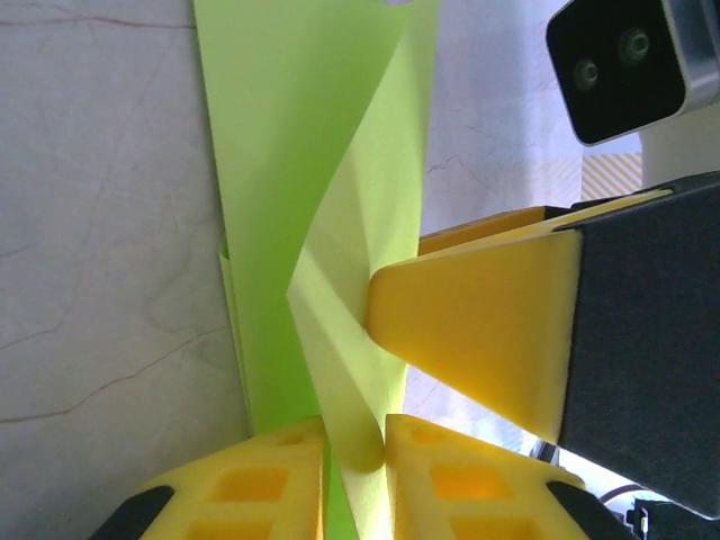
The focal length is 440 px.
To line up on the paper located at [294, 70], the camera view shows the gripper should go up.
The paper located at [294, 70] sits 96 mm from the camera.
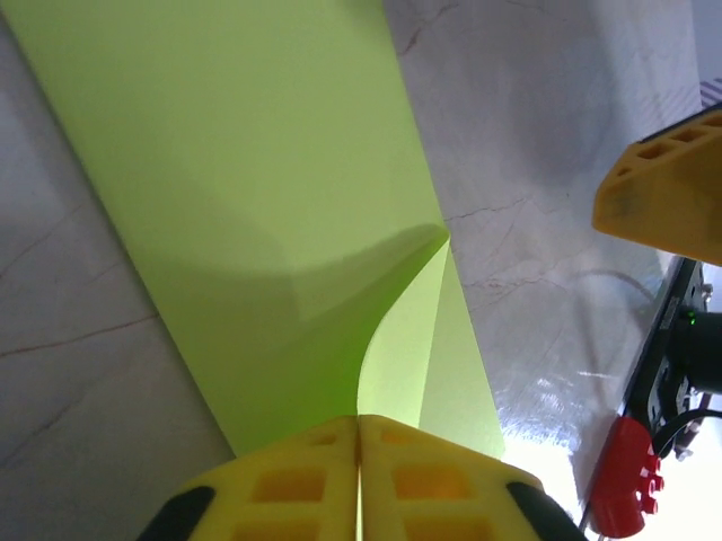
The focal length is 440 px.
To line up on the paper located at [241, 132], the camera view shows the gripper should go up.
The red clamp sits 241 mm from the camera.
